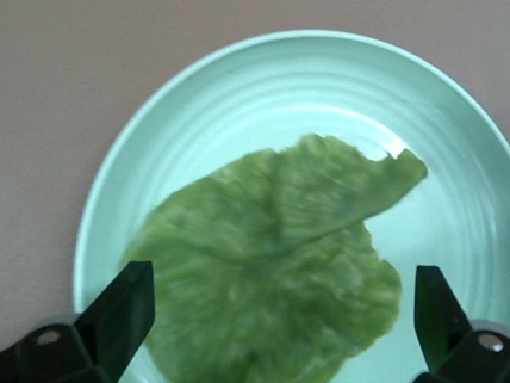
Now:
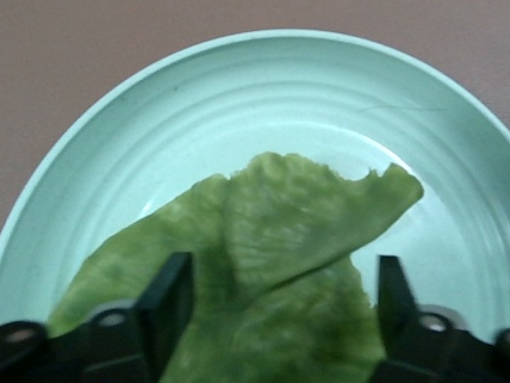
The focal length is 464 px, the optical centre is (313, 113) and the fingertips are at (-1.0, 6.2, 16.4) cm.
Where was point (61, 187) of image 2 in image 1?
[136, 149]
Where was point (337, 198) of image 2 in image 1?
[363, 174]
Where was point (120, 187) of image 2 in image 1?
[180, 151]
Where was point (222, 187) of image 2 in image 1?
[272, 159]
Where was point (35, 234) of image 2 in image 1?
[116, 186]
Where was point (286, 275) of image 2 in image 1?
[321, 232]
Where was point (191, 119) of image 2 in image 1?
[240, 98]
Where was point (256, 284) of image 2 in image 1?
[299, 237]
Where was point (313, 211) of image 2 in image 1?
[344, 183]
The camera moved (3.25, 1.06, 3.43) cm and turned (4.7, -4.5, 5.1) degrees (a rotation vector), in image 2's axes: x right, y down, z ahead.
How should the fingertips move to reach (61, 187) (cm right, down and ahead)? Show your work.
Same point in image 1: (136, 149)
Lens distortion: small
Without the rotation = (136, 149) rotated by (-4.7, 4.5, -5.1) degrees = (180, 200)
Disparity in x = 180 - 61 = 119 px
Pixels from centre = 180 - 313 = -133 px
Depth = (focal length * move right - pixels from centre * move ahead) / disparity = (464 * 3.25 - (-133) * 3.43) / 119 = (1508 - (-456.19)) / 119 = 1964.19 / 119 = 16.5 cm
Right of the camera = (x - centre x) * depth / focal length = (61 - 313) * 16.5 / 464 = -9.0 cm
Down from the camera = (y - centre y) * depth / focal length = (187 - 113) * 16.5 / 464 = 2.6 cm
From the fingertips = (right, down, depth) - fingertips = (-9.0, 2.6, 16.5) - (-1.0, 6.2, 16.4) = (-8.0, -3.6, 0.1) cm
Would closing now pinch that exact spot? no
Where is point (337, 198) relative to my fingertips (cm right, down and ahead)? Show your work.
Same point in image 1: (363, 174)
Lens distortion: small
Without the rotation = (363, 174) rotated by (-4.7, 4.5, -5.1) degrees = (408, 208)
Disparity in x = 408 - 337 = 71 px
Pixels from centre = 408 - 313 = 95 px
Depth = (focal length * move right - pixels from centre * move ahead) / disparity = (464 * 3.25 - 95 * 3.43) / 71 = (1508 - 325.85) / 71 = 1182.15 / 71 = 16.7 cm
Right of the camera = (x - centre x) * depth / focal length = (337 - 313) * 16.7 / 464 = 0.9 cm
Down from the camera = (y - centre y) * depth / focal length = (198 - 113) * 16.7 / 464 = 3.1 cm
From the fingertips = (right, down, depth) - fingertips = (0.9, 3.1, 16.7) - (-1.0, 6.2, 16.4) = (1.9, -3.1, 0.3) cm
Would closing now pinch that exact spot? no
